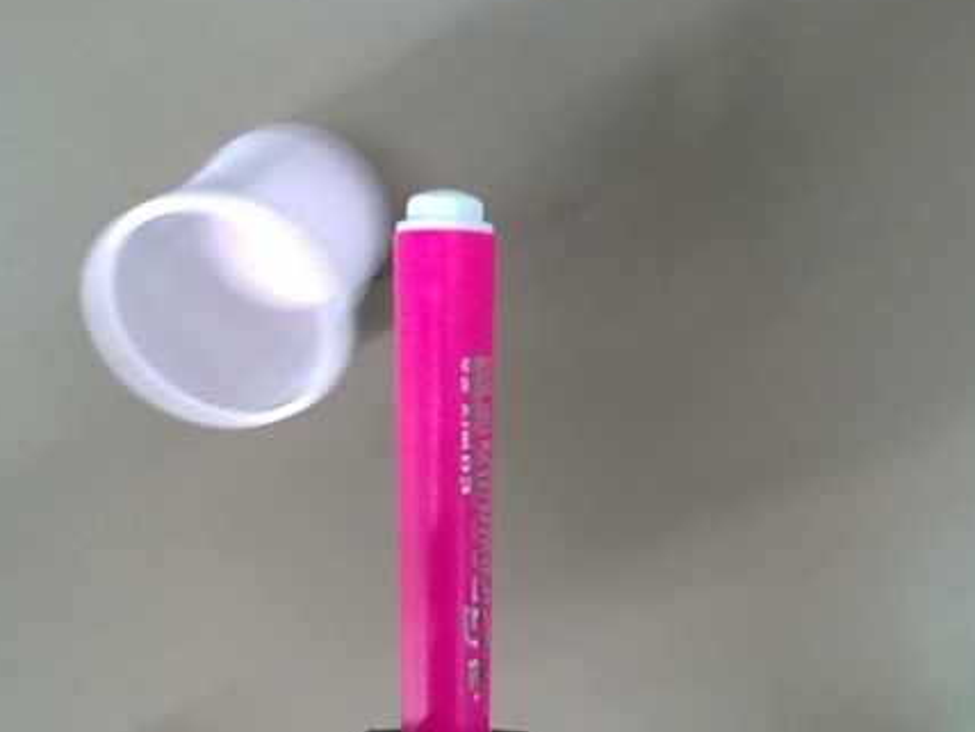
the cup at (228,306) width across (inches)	3.4
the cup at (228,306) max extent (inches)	5.1
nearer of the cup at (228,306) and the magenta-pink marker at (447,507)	magenta-pink marker
